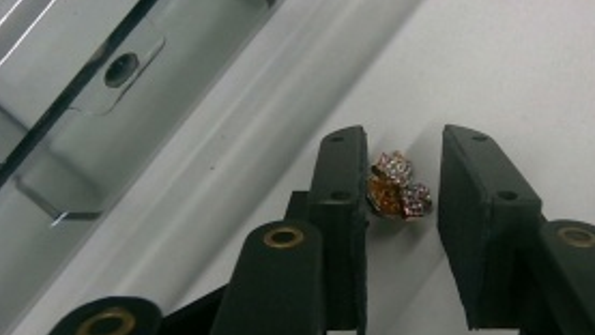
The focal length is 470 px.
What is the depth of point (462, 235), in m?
0.09
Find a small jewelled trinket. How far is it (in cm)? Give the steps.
Pixel: (398, 198)
Edge pixels: (376, 163), (413, 218)
Span in the image = √((413 - 376)² + (218 - 163)²) = 66 px
True span ≈ 1.5 cm
Distance = focal length × true span / span in the image = 470 × 1.5 / 66 = 10.7 cm
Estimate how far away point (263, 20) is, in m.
0.11
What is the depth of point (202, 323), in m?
0.07
